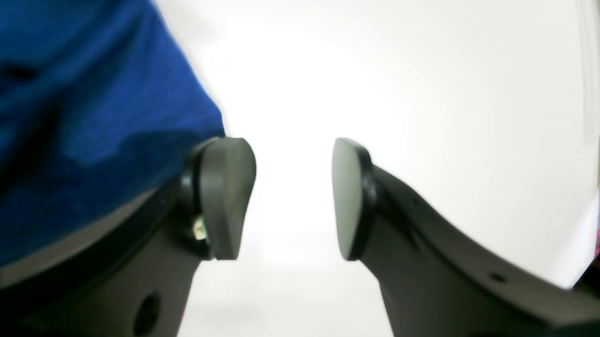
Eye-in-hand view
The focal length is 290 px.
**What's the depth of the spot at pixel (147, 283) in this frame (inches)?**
2.6 inches

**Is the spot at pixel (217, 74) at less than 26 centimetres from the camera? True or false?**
True

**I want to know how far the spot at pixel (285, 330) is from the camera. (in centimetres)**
25.7 centimetres

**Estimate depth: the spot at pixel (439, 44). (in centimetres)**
26.8 centimetres

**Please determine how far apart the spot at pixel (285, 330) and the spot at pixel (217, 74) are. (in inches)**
8.7 inches

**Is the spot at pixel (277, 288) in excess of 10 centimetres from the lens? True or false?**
True

